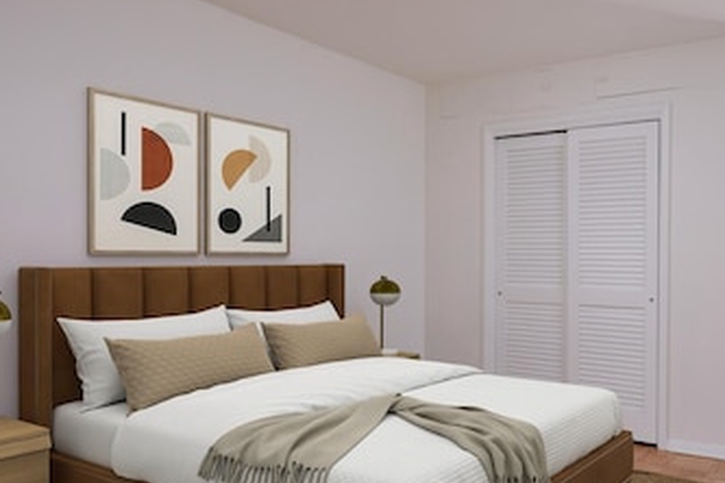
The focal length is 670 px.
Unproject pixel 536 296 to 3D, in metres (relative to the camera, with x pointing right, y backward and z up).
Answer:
(1.31, -4.84, -0.42)

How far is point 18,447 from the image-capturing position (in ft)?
9.12

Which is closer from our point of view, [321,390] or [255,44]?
[321,390]

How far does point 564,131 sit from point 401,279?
167 cm

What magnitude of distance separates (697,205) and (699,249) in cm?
28

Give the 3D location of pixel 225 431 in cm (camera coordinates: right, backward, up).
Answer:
(-48, -250, -69)

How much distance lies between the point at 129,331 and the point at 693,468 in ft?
10.5

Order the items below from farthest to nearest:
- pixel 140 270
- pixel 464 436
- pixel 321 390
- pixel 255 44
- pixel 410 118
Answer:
pixel 410 118, pixel 255 44, pixel 140 270, pixel 321 390, pixel 464 436

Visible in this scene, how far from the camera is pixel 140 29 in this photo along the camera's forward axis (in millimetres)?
3668

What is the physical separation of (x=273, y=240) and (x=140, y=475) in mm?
1834

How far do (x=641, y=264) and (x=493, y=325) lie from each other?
1268 millimetres

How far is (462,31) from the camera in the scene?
4.12 m

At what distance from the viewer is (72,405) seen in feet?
10.4

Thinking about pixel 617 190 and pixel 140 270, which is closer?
pixel 140 270

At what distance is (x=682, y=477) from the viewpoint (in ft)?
11.7

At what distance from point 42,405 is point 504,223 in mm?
3214

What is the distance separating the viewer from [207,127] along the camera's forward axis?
3922 mm

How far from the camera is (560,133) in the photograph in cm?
472

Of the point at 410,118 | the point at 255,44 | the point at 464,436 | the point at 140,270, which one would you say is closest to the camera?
the point at 464,436

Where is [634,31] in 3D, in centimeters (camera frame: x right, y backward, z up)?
(166, -391, 128)

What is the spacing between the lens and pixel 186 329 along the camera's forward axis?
3.42 meters

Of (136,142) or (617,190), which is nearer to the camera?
(136,142)

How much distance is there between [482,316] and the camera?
5104mm
